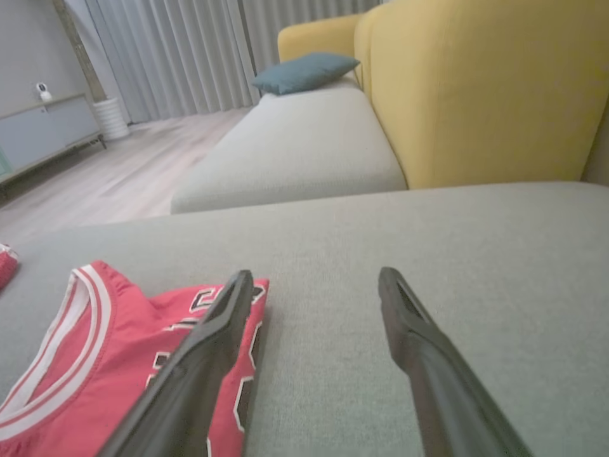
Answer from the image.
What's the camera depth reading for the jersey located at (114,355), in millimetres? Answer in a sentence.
The camera is separated from the jersey located at (114,355) by 246 millimetres.

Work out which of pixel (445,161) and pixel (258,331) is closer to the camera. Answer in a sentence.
Looking at pixel (445,161) and pixel (258,331), what sits nearer the lens is pixel (258,331).

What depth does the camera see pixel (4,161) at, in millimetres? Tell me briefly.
Along the camera's viewing axis, pixel (4,161) is 2043 millimetres out.

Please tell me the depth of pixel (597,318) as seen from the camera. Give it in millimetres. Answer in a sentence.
The distance from the camera to pixel (597,318) comes out to 239 millimetres.

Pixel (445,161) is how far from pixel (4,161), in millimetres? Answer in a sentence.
Pixel (445,161) lies at a distance from pixel (4,161) of about 2673 millimetres.

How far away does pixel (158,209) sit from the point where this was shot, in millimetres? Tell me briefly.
Pixel (158,209) lies at roughly 1553 millimetres from the camera.

